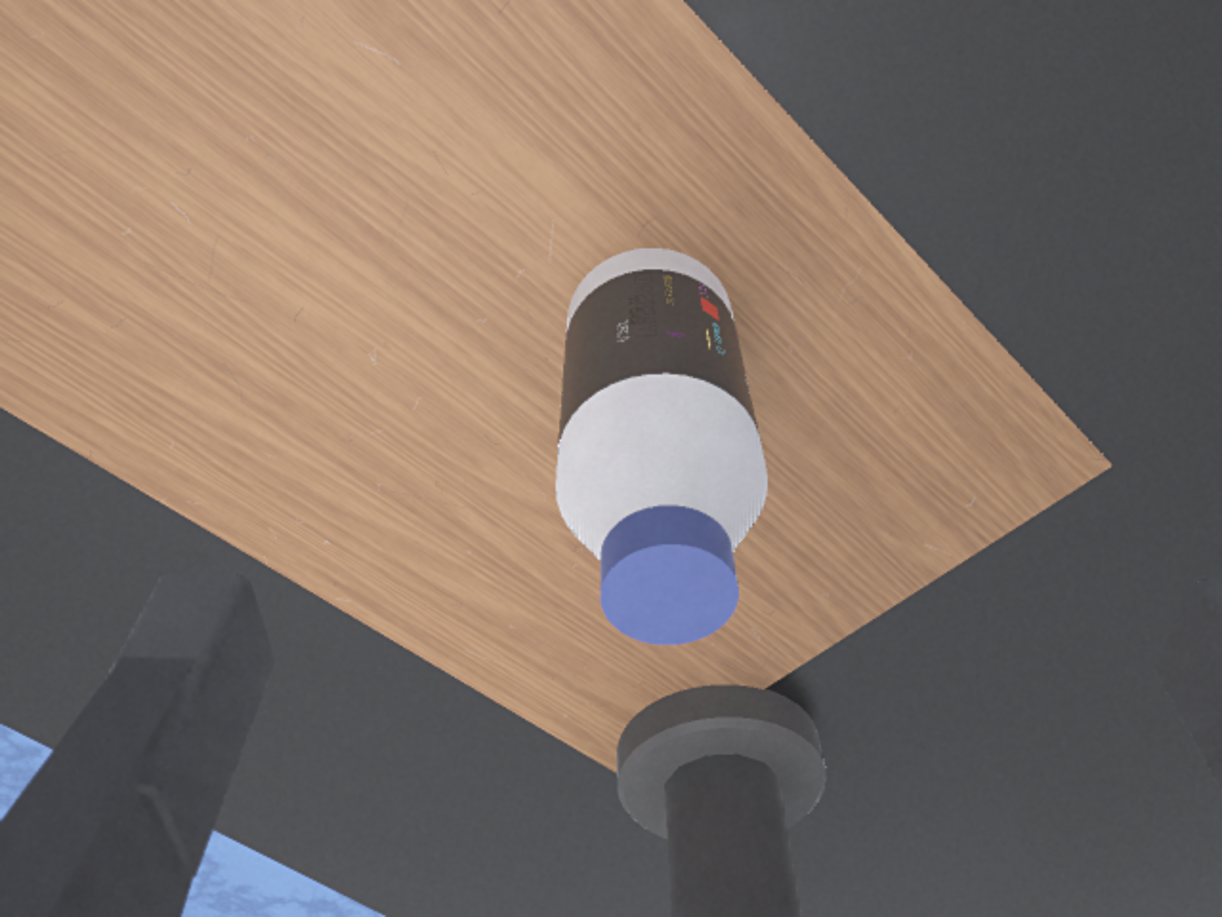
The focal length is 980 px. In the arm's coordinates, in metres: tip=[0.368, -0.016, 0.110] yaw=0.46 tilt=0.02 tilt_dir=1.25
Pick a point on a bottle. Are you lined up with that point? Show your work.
Bottle: at (657, 444)
Where the gripper would land: (649, 86)
Error right in the image ≈ 0.000 m
Error up in the image ≈ -0.052 m
Image right, in the arm's axes = (cos(yaw), sin(yaw)) = (cos(0.46), sin(0.46)) = (0.896, 0.444)
Image up, in the arm's axes = (-sin(yaw), cos(yaw)) = (-0.444, 0.896)
Move = error right * image right + error up * image up = 0.000 * (0.896, 0.444) + (-0.052) * (-0.444, 0.896) = (0.023, -0.047) m
Target = tip + move = (0.368, -0.016) + (0.023, -0.047) = (0.391, -0.063) m
Length of the move = sqrt(0.023^2 + (-0.047)^2) = 0.052 m
Lined up (within 0.02 m)? 0.052 >= 0.02, so no
